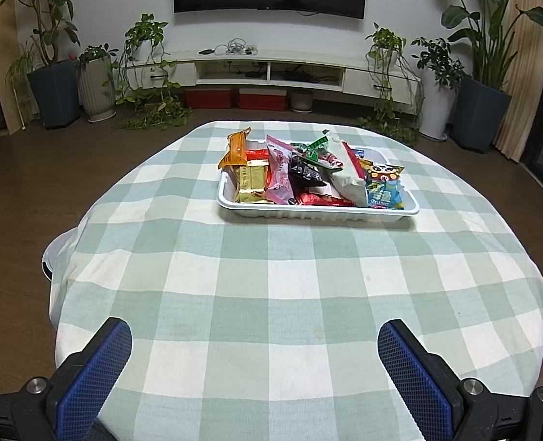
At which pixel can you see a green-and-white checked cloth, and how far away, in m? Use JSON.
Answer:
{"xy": [292, 293], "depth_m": 0.306}

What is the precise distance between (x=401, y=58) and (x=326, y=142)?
1.803 metres

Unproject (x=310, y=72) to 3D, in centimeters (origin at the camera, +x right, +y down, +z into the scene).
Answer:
(28.9, -105.7, 195.0)

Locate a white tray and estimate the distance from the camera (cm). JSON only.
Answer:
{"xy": [315, 216], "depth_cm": 39.7}

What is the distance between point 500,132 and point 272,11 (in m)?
2.047

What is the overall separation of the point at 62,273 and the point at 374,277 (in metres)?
0.397

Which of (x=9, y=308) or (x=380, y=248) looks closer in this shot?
(x=380, y=248)

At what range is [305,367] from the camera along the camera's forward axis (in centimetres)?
24.2

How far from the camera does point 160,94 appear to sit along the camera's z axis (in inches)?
72.43

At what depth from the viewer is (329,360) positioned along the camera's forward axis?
24.8cm

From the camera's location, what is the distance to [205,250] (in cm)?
34.5

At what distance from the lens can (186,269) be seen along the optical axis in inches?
12.63

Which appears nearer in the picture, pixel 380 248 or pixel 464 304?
pixel 464 304

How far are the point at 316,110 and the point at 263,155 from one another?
183.2cm

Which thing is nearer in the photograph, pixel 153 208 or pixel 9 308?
pixel 153 208

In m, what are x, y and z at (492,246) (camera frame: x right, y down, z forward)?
(0.351, 0.036, 0.379)

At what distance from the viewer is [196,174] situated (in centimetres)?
47.4

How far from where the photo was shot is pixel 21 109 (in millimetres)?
1934

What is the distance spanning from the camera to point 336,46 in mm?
1895
